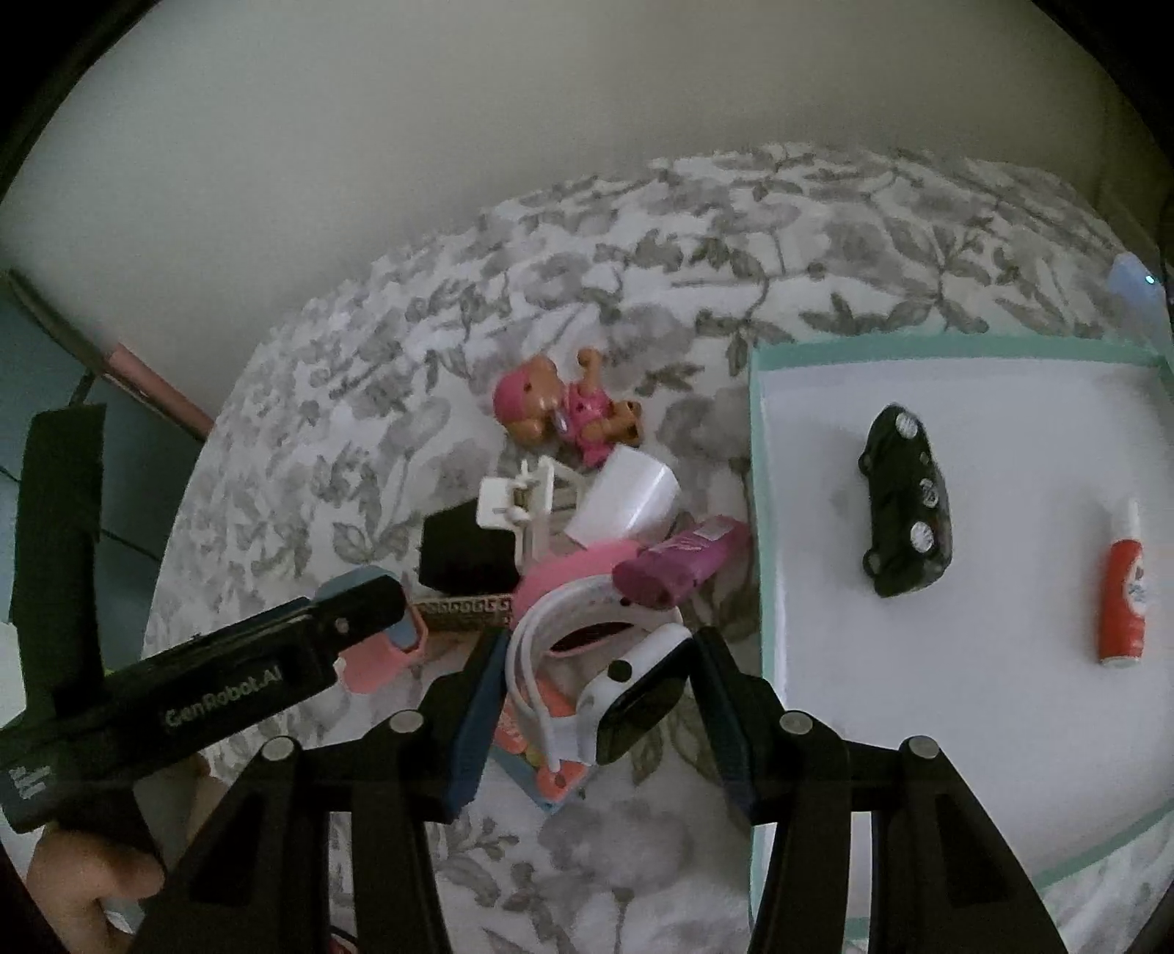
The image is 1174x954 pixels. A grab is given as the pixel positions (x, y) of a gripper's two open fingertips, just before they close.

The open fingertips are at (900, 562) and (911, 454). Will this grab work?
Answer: No

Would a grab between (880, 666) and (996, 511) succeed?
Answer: No

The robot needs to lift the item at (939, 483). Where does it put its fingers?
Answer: [[847, 506], [962, 510]]

